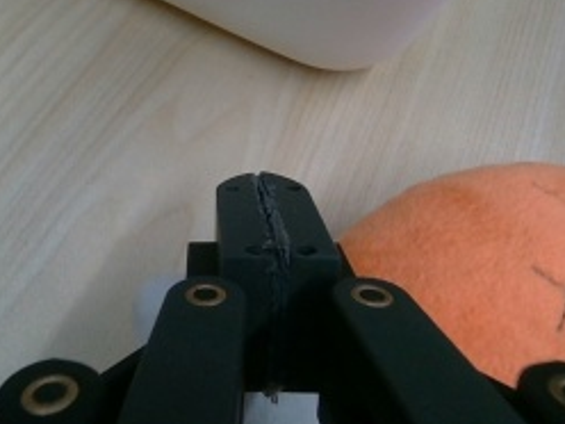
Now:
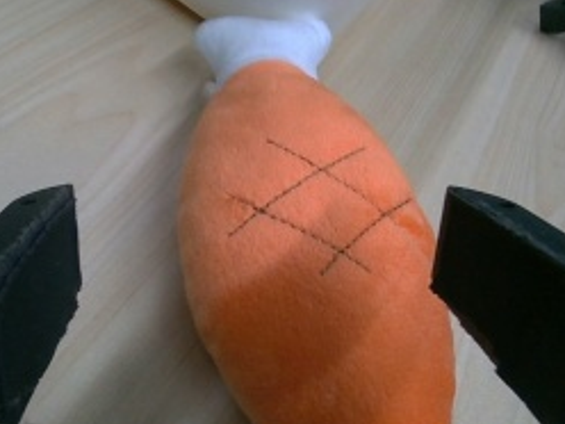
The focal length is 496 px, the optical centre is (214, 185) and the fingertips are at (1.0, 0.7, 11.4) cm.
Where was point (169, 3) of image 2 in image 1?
[193, 23]
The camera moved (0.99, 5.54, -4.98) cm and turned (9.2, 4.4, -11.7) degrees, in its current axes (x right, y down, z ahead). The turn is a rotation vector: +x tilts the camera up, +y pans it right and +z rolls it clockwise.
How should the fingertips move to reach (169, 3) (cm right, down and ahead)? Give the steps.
In image 1: (193, 23)
Lens distortion: small
With the camera's turn undone = (193, 23) rotated by (-9.2, -4.4, 11.7) degrees = (181, 102)
Parallax in y = 102 - 3 = 99 px
Pixels from centre = 102 - 185 = -83 px
Depth = (focal length * move down - pixels from centre * move ahead) / parallax = (496 * 5.54 - (-83) * (-4.98)) / 99 = (2747.84 - 413.34) / 99 = 2334.5 / 99 = 23.6 cm
Right of the camera = (x - centre x) * depth / focal length = (169 - 214) * 23.6 / 496 = -2.1 cm
Down from the camera = (y - centre y) * depth / focal length = (3 - 185) * 23.6 / 496 = -8.7 cm
Offset = (right, down, depth) - fingertips = (-2.1, -8.7, 23.6) - (1.0, 0.7, 11.4) = (-3.1, -9.4, 12.2) cm
Between the fingers? no
